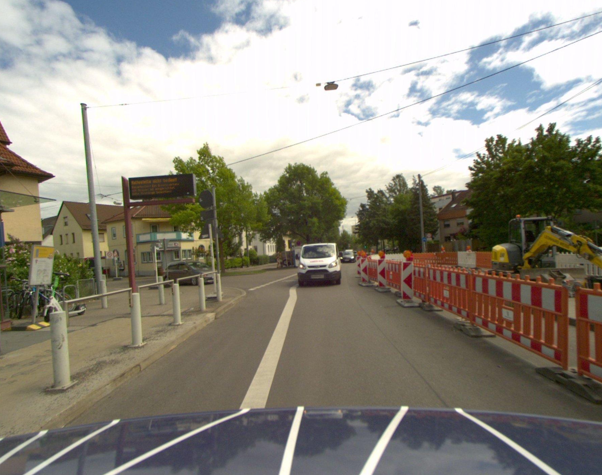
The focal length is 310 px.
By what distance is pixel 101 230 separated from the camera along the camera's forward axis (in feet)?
149

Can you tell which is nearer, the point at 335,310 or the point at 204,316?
the point at 204,316

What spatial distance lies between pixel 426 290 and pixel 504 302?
11.2 ft

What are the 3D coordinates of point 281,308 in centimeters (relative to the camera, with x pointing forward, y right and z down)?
(914, -57, 214)

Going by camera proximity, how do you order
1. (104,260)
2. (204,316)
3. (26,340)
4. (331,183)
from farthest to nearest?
(104,260) > (331,183) > (204,316) > (26,340)

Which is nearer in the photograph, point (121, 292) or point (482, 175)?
point (121, 292)

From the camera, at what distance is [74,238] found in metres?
45.0

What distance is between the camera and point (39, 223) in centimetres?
1908

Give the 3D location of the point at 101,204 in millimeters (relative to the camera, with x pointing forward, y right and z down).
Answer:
(50074, -32155, -5215)

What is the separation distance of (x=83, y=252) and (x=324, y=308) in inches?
1834

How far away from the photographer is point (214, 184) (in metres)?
28.2

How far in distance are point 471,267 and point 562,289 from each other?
37.0 feet

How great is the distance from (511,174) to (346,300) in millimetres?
25165

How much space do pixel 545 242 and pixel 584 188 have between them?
18469 millimetres

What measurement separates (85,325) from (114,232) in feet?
122

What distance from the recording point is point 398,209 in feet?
197

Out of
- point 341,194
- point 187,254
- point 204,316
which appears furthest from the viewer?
point 187,254

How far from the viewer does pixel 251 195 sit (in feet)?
97.0

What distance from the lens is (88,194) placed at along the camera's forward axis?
13349 mm

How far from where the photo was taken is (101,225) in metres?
45.4

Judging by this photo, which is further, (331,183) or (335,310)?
(331,183)

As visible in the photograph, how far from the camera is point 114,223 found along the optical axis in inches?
1539

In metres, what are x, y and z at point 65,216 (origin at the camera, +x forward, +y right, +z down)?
(45.97, -35.02, -2.98)
